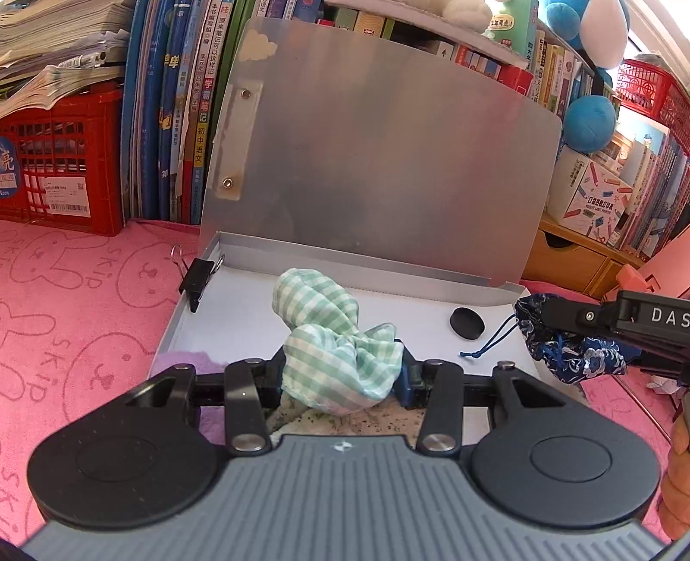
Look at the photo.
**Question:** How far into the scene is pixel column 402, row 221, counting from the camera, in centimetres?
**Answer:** The estimated depth of pixel column 402, row 221 from the camera is 27.7 cm.

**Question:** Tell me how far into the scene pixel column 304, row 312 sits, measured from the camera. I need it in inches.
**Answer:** Seen from the camera, pixel column 304, row 312 lies at a depth of 5.0 in.

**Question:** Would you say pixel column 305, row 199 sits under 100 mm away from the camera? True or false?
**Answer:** False.

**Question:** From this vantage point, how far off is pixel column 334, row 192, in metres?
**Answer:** The camera is separated from pixel column 334, row 192 by 0.261 m.

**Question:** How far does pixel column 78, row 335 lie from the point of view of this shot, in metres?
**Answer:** In this image, the depth of pixel column 78, row 335 is roughly 0.161 m.

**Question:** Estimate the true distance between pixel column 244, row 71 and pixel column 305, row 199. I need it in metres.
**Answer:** distance from pixel column 244, row 71 to pixel column 305, row 199 is roughly 0.120 m

